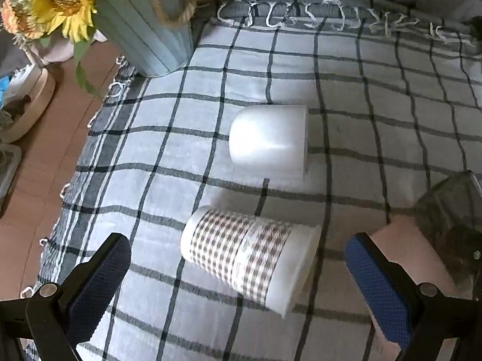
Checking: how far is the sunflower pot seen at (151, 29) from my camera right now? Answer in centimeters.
27.7 centimeters.
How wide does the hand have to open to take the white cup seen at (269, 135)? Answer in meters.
0.066 meters.
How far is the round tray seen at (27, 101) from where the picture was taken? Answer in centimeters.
37.4 centimeters.
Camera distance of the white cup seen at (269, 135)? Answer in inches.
8.1 inches.
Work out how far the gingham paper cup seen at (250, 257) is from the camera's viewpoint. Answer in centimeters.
16.2 centimeters.
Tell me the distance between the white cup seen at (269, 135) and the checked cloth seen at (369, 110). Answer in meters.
0.147 meters.
